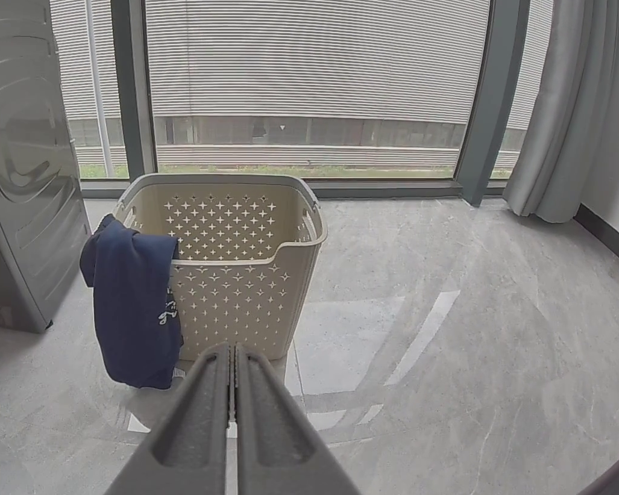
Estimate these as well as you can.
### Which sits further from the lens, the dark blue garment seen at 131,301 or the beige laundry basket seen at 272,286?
The beige laundry basket, it's more distant.

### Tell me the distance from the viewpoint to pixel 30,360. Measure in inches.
Depth: 21.9 in.

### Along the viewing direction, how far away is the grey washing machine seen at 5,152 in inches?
About 16.0 in.

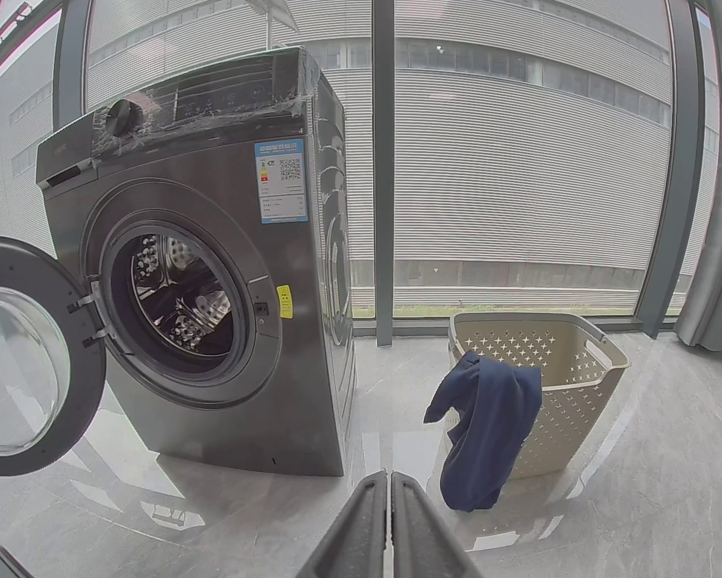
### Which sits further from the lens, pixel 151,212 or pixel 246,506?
Pixel 246,506, it's more distant.

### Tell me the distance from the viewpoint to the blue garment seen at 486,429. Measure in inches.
Depth: 17.1 in.

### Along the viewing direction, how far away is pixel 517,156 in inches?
About 41.3 in.

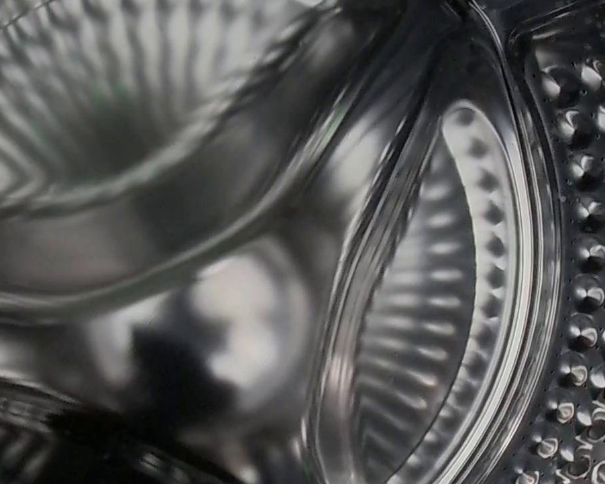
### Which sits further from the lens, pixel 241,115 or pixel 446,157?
Pixel 446,157, it's more distant.

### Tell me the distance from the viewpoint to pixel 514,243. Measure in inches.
Depth: 9.9 in.

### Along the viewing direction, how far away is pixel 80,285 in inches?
About 4.1 in.

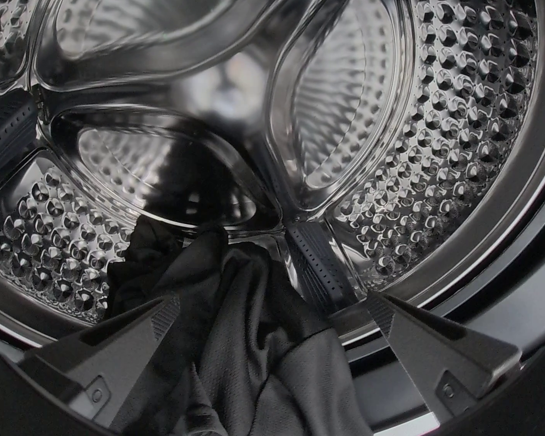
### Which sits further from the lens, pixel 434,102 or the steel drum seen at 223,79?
Pixel 434,102, it's more distant.

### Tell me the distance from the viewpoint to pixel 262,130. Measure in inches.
Depth: 8.4 in.

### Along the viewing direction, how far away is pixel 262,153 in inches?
About 9.4 in.

